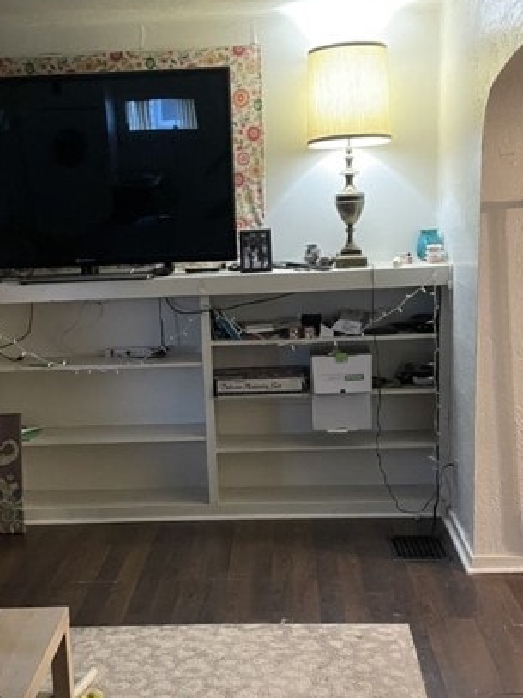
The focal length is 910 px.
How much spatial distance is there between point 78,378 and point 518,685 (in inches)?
97.2

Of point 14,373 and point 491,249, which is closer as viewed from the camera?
point 491,249

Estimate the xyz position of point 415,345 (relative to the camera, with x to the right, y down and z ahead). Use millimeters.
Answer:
(701, -10, 4238)

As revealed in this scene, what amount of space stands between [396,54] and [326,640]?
252 centimetres

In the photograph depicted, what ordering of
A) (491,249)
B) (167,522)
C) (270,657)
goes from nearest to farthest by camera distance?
(270,657) < (491,249) < (167,522)

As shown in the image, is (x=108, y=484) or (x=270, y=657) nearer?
(x=270, y=657)

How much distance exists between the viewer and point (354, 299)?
167 inches

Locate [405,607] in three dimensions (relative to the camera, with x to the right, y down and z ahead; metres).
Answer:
(0.50, 0.90, 3.13)

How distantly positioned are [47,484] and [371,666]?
7.14 ft

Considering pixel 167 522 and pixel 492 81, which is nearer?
pixel 492 81

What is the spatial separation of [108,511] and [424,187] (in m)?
2.03

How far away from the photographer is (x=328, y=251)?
13.8 ft

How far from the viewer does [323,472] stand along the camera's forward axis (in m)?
4.31

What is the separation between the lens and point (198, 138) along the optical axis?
386 centimetres

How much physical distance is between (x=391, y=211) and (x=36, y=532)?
7.02 feet

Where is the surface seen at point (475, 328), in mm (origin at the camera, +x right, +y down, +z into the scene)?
(767, -69, 3354)

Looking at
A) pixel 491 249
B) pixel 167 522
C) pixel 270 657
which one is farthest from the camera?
pixel 167 522

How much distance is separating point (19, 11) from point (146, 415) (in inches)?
72.2

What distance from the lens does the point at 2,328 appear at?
428cm

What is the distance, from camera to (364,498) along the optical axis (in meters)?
4.15

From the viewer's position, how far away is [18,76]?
13.0ft

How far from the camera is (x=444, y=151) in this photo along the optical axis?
400cm

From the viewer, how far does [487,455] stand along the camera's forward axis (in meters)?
3.37
